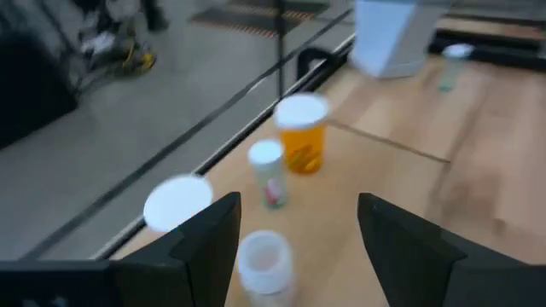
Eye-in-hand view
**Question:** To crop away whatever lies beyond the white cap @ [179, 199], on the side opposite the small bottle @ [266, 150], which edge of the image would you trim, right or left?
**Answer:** left

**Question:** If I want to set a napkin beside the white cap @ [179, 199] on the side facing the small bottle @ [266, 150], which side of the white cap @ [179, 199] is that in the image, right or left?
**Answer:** right

